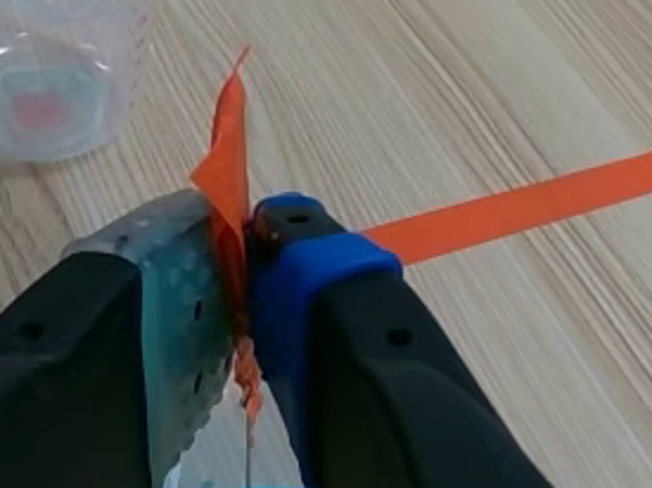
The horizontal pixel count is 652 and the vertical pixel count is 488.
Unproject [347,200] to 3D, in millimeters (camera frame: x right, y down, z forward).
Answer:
(8, -17, 362)

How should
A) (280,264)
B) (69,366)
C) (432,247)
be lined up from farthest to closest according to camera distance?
(432,247) → (280,264) → (69,366)

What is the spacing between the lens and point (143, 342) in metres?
0.104

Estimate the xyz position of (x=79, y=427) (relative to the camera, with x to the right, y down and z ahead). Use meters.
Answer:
(-0.024, 0.018, 0.091)

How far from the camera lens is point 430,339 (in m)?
0.092

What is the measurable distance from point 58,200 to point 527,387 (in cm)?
18.1

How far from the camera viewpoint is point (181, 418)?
0.121m

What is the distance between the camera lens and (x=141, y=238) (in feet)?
0.361

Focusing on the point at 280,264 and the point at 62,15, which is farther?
the point at 62,15

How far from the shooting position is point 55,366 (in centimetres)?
8.5

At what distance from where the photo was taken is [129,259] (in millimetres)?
104

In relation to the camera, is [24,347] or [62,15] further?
[62,15]

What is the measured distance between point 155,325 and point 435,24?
0.357m

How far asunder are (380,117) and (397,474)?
328mm

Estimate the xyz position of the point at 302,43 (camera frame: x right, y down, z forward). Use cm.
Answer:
(-1.1, -9.0, 41.3)

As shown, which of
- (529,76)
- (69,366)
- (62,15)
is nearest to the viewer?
(69,366)

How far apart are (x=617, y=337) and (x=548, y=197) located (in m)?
0.067

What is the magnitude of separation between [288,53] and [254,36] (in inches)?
0.67

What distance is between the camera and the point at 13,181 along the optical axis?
33.9 cm

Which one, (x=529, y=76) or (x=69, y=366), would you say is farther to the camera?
(x=529, y=76)

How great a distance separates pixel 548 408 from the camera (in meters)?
0.325

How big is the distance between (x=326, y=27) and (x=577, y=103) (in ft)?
0.395

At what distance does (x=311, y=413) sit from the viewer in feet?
0.350
